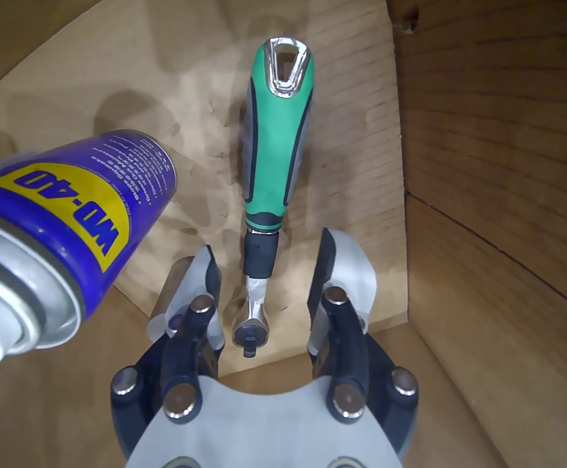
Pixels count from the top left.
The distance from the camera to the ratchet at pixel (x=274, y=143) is 4.0 inches.
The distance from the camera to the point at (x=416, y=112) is 4.2 inches.
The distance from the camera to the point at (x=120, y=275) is 6.3 inches.
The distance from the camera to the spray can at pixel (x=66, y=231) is 2.2 inches.
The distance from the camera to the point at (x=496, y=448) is 5.3 inches.
